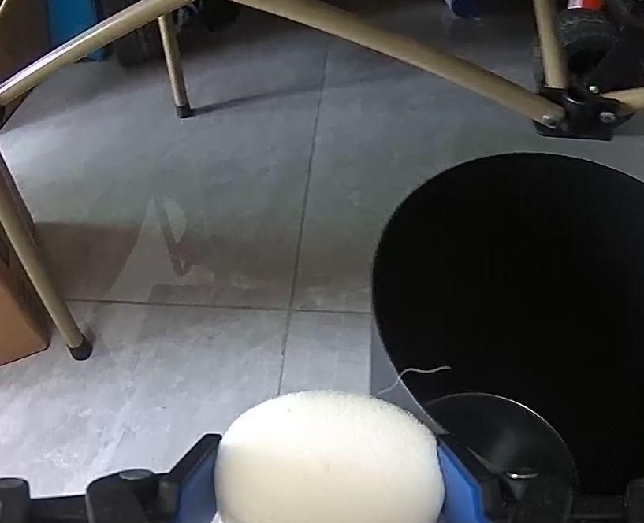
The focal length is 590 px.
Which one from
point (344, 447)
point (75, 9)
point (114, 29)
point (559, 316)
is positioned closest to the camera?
point (344, 447)

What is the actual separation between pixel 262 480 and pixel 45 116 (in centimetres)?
95.1

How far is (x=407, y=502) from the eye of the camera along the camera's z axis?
0.114m

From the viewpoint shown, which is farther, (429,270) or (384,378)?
(429,270)

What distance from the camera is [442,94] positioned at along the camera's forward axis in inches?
34.44

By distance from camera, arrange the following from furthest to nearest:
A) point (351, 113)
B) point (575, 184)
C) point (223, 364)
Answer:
point (351, 113), point (223, 364), point (575, 184)

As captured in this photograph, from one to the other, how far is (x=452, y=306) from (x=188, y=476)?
0.325 m

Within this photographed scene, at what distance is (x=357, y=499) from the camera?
11.3 cm

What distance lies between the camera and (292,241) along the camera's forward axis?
68.2cm

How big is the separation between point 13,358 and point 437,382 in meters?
0.451

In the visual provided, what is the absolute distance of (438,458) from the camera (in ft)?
0.410

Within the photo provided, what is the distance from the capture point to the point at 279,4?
0.919ft

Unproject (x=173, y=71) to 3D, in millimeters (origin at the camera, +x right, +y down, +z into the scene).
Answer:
(-212, -275, 795)

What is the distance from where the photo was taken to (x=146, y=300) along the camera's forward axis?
63.3cm

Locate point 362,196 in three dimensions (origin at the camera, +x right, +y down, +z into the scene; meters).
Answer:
(0.051, -0.081, 0.727)

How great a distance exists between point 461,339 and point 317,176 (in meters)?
0.364

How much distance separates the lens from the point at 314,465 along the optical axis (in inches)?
4.67

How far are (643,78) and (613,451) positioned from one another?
1.861ft

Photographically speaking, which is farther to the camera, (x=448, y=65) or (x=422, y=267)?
(x=422, y=267)

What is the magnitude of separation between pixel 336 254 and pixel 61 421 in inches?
13.82

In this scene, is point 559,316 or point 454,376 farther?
point 454,376

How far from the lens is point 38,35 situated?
930mm

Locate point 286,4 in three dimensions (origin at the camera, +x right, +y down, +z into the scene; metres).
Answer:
(-0.018, -0.132, 0.280)
